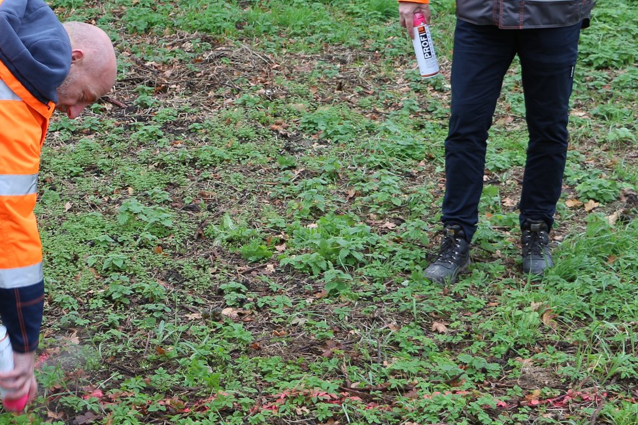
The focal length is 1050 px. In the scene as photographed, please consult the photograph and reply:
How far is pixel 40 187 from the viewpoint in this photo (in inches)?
229

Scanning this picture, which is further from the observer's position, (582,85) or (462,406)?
(582,85)

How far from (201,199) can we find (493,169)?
5.81ft

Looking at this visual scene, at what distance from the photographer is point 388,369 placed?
13.6ft

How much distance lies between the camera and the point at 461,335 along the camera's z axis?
4449 millimetres

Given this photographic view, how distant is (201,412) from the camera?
3.85 m

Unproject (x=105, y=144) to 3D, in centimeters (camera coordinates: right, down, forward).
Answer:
(-132, -42, 643)

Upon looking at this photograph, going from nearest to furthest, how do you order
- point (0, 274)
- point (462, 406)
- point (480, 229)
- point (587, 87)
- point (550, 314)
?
point (0, 274)
point (462, 406)
point (550, 314)
point (480, 229)
point (587, 87)

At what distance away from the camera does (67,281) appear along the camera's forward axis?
4802mm

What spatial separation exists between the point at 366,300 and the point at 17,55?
238 cm

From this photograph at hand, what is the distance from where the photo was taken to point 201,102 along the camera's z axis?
23.2 ft

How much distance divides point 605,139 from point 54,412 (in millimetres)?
4249

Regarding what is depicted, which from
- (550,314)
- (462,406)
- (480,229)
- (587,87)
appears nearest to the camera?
(462,406)

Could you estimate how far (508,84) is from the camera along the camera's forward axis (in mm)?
7689

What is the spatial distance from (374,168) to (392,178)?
0.25 metres

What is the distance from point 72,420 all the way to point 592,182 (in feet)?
11.3

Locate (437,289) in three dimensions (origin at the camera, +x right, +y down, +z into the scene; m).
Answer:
(0.53, 0.35, 4.82)

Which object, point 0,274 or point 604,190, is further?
point 604,190

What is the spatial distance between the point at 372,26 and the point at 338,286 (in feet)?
13.7

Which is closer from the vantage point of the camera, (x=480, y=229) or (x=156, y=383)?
(x=156, y=383)

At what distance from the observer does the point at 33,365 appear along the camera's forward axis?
3012mm

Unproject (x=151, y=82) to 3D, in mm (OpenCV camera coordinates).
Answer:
(-1181, -914, 7304)

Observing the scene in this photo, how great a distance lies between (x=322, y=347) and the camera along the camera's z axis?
4392 mm
